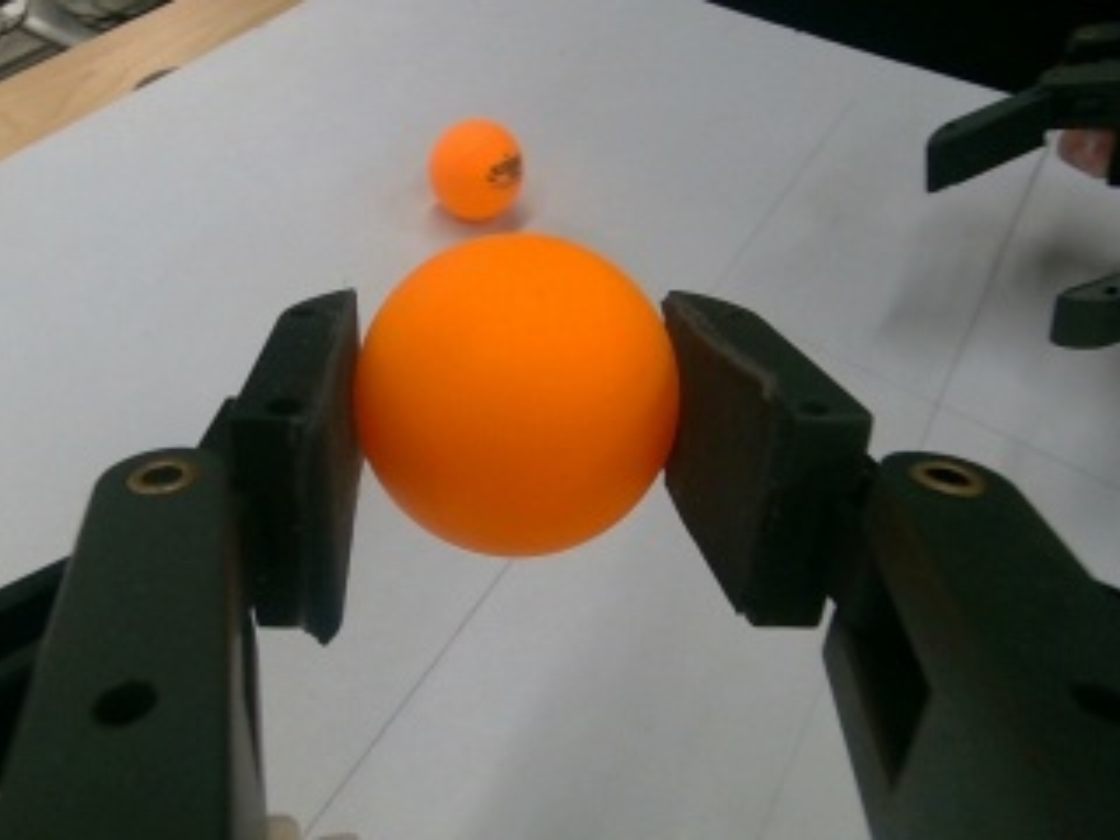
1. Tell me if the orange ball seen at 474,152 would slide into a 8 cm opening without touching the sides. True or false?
True.
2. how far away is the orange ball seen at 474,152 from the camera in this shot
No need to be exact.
Close to 30 cm.
